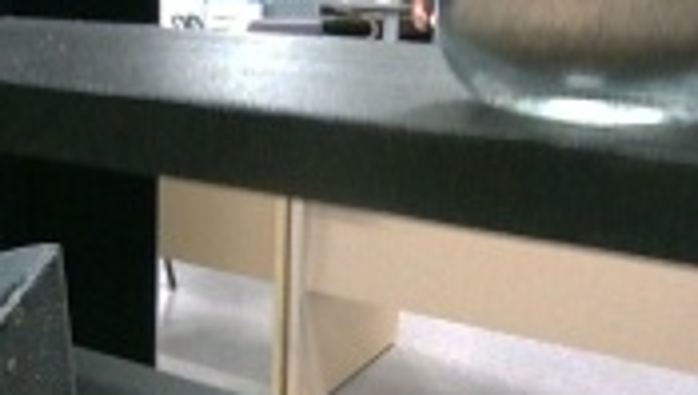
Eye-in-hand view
The surface at (x=668, y=341) nearer to the lens than the surface at (x=57, y=89)? no
Taking the surface at (x=608, y=113) as the reference, how far behind it is the surface at (x=325, y=313) in depth, in mm? Leave out the unit. 1567
Which lies at the greater depth: the surface at (x=544, y=325) or the surface at (x=432, y=133)? surface at (x=544, y=325)
Give the depth of the surface at (x=233, y=117) relative to the camera. Report lengths in mm. Leave out the unit. 135
Judging from the image, how far is the surface at (x=544, y=325) from the surface at (x=668, y=341), in mm? Leave out the unit. 199
